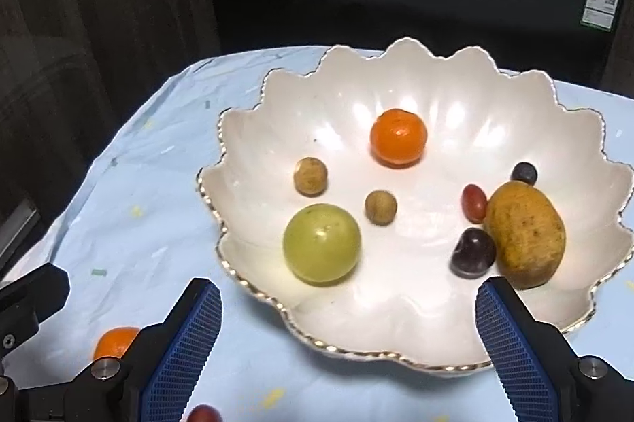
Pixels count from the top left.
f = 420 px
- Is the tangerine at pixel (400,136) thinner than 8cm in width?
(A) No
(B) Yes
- B
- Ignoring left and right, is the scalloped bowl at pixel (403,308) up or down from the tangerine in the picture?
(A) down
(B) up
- A
